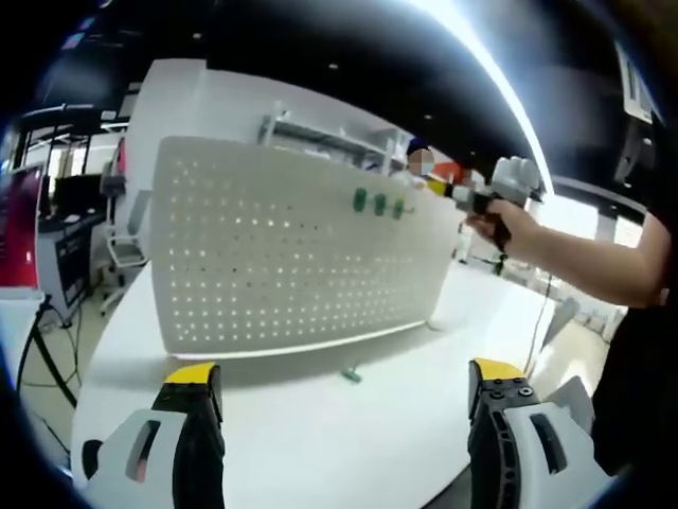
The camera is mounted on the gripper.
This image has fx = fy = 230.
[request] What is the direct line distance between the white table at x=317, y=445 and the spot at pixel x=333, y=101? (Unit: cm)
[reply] Approx. 342.7 cm.
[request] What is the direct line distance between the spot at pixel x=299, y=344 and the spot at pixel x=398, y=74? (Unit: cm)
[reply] Approx. 292.1 cm.
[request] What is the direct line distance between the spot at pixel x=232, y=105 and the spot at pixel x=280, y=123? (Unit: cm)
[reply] Approx. 83.7 cm.
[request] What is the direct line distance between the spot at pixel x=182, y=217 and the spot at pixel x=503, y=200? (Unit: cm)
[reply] Approx. 46.6 cm.
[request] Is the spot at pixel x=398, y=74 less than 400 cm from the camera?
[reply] Yes.
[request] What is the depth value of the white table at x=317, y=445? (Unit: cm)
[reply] Approx. 23.0 cm.
